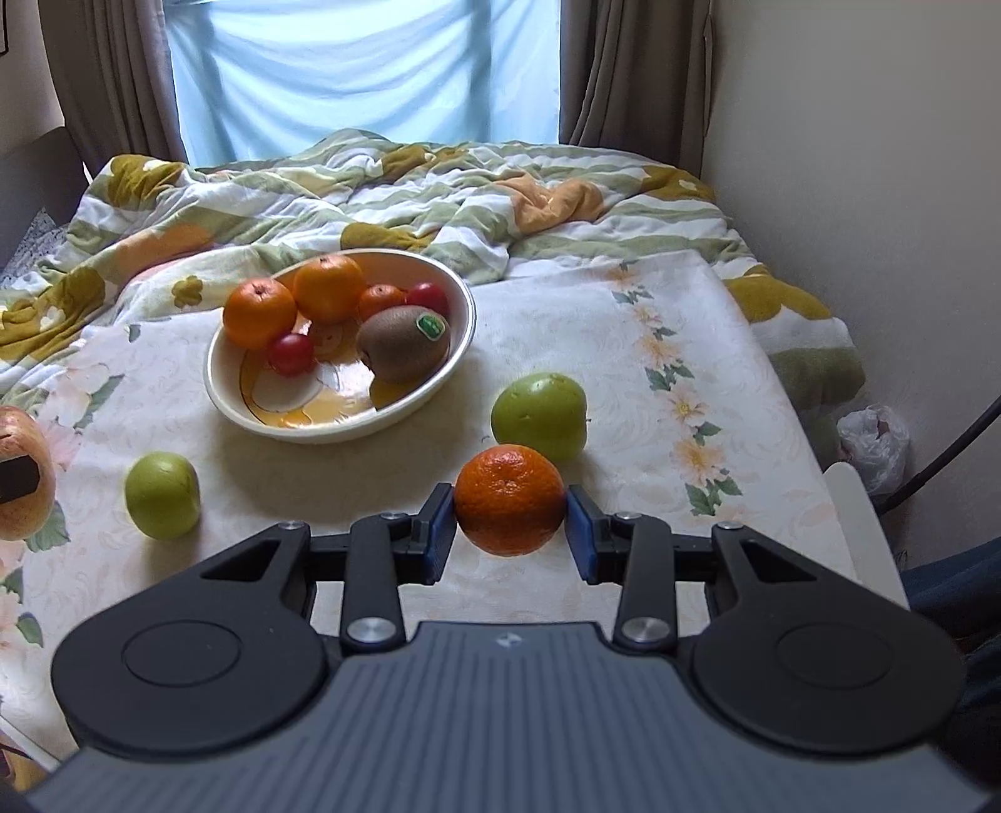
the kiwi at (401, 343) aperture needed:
59 millimetres
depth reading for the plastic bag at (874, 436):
582 millimetres
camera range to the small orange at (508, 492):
121 millimetres
